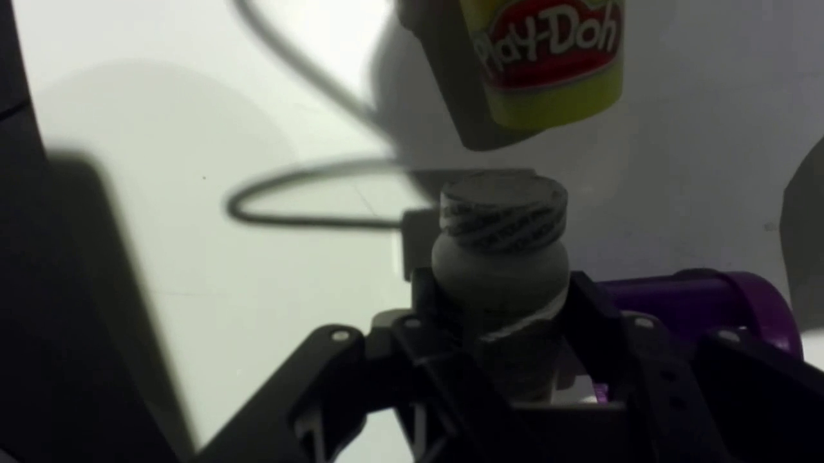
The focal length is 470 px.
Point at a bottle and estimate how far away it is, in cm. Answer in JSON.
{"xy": [499, 253], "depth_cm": 13.8}
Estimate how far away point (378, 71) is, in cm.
16.4
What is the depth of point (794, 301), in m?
0.185
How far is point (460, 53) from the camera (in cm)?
15.8
